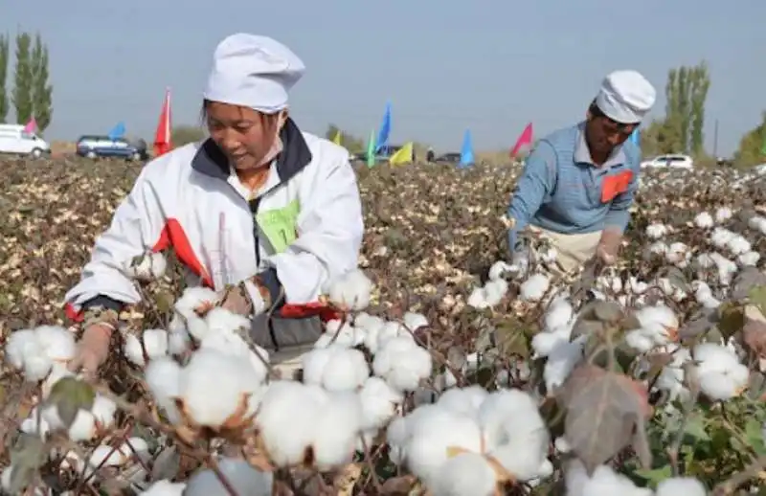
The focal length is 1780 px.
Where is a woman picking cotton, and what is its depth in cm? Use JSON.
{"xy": [235, 212], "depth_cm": 444.1}
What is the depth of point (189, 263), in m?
4.463
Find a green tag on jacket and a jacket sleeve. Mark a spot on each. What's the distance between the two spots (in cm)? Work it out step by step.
Green tag on jacket: pixel (280, 225), depth ≈ 439.1 cm
Jacket sleeve: pixel (320, 233), depth ≈ 423.9 cm
Difference in the image plane ≈ 10.6 cm
Depth difference = 439.1 - 423.9 = 15.2 cm
Straight-line distance = √(difference in the image plane² + depth difference²) = √(10.6² + 15.2²) = 18.5 cm
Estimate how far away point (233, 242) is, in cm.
442.4
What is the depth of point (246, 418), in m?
2.449
